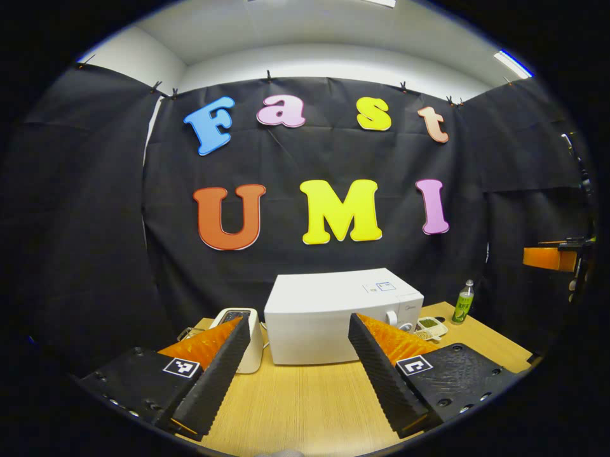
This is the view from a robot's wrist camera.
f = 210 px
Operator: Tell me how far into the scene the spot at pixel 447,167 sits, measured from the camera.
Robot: Approximately 80.0 centimetres.
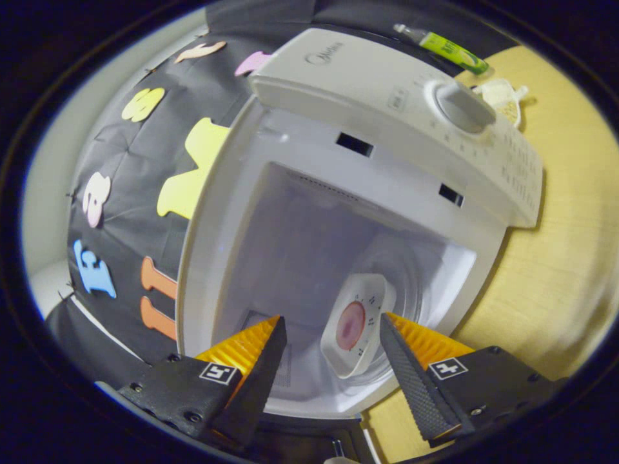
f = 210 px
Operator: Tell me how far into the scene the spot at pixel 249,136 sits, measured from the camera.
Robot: Approximately 10.7 centimetres.
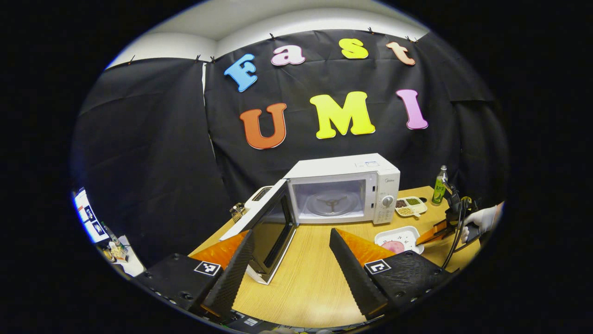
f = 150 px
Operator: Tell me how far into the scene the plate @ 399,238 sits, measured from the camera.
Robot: Approximately 34.8 centimetres.
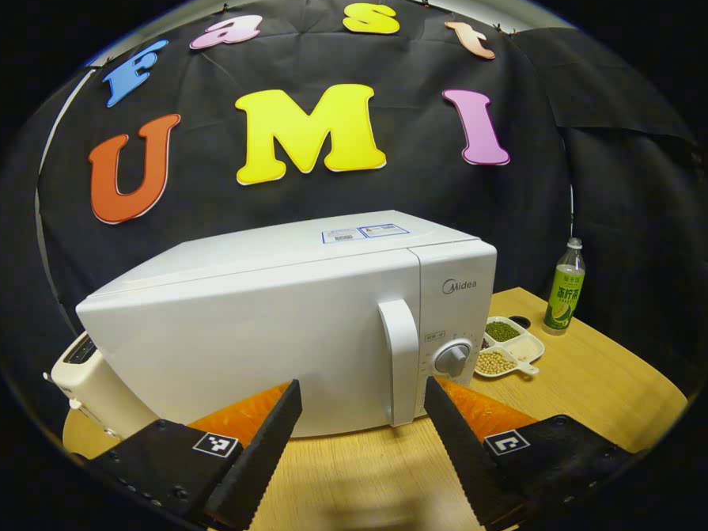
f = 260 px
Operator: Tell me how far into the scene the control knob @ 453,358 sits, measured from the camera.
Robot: Approximately 19.7 centimetres.
